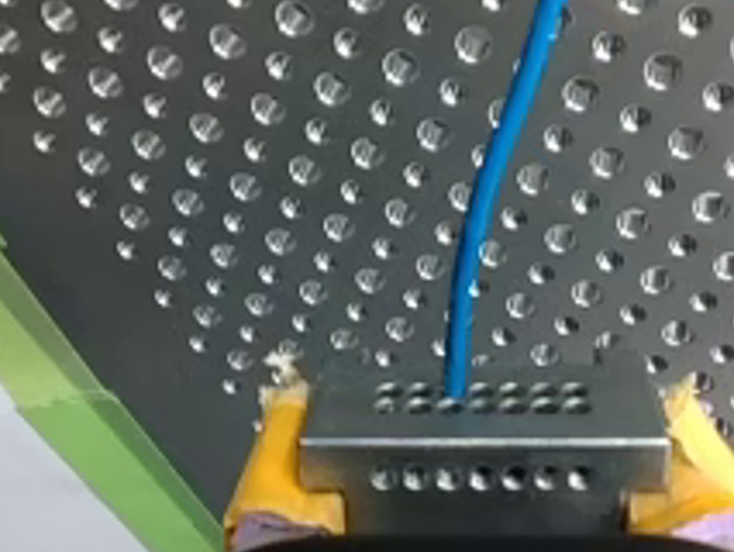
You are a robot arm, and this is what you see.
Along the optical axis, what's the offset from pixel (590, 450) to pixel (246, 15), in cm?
About 13.6 centimetres
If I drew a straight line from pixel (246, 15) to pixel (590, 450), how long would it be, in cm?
About 17.0 centimetres
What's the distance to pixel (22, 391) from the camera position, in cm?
About 39.1 centimetres
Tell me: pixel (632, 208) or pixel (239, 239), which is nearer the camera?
Pixel (632, 208)
